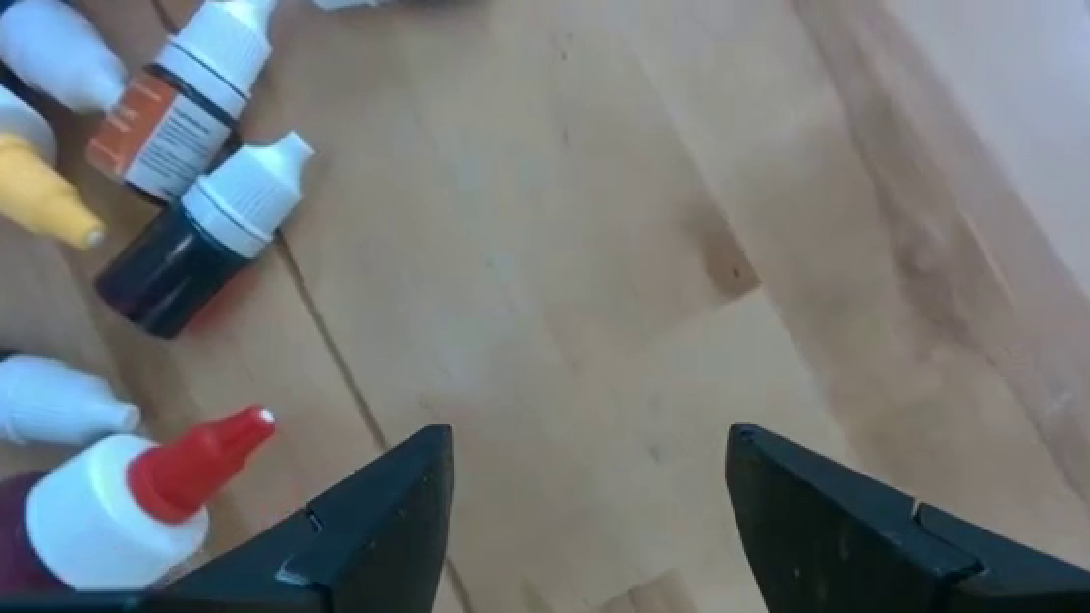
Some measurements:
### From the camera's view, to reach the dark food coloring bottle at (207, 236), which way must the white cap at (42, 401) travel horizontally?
right

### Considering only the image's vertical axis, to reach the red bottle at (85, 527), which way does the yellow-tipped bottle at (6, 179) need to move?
down

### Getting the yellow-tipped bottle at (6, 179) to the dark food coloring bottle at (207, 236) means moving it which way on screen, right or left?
right

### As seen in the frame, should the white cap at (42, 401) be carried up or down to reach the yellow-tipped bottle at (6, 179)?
up

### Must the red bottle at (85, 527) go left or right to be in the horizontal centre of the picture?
right

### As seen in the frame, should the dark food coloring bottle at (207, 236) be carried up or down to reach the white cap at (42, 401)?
down

